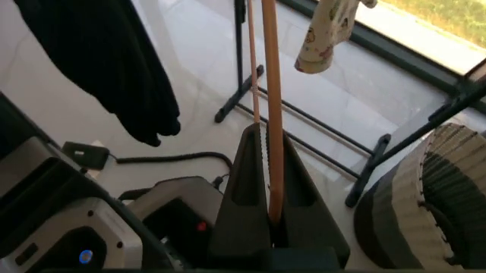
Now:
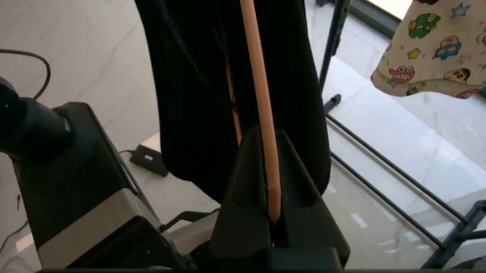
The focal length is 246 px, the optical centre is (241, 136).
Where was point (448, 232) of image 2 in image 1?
[363, 166]
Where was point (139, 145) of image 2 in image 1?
[66, 142]
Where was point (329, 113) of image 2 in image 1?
[256, 82]
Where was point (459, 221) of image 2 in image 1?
[369, 155]
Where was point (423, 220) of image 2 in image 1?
[343, 160]
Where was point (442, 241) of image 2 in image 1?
[359, 174]
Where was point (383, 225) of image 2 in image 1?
[313, 171]
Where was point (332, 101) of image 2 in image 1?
[256, 71]
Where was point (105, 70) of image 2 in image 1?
[12, 69]
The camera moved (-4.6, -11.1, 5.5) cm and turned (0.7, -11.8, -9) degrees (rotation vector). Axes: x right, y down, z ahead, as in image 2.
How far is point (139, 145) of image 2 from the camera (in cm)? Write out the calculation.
In image 1: (66, 142)
Lens distortion: small
With the camera's turn undone = (66, 142) rotated by (-0.7, 11.8, 9) degrees = (134, 123)
Disparity in y = 123 − 145 = -22 px
Pixels from centre = 123 − 136 = -13 px
Depth = (focal length × move down − pixels from centre × move ahead) ÷ disparity = (246 × (-11.1) − (-13) × 5.5) ÷ (-22) = (-2730.6 − (-71.5)) ÷ (-22) = -2659.1 ÷ (-22) = 120.9 cm
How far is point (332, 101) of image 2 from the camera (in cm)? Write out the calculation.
In image 1: (256, 71)
Lens distortion: small
With the camera's turn undone = (256, 71) rotated by (-0.7, 11.8, 9) degrees = (318, 79)
Disparity in y = 79 − 101 = -22 px
Pixels from centre = 79 − 136 = -57 px
Depth = (focal length × move down − pixels from centre × move ahead) ÷ disparity = (246 × (-11.1) − (-57) × 5.5) ÷ (-22) = (-2730.6 − (-313.5)) ÷ (-22) = -2417.1 ÷ (-22) = 109.9 cm
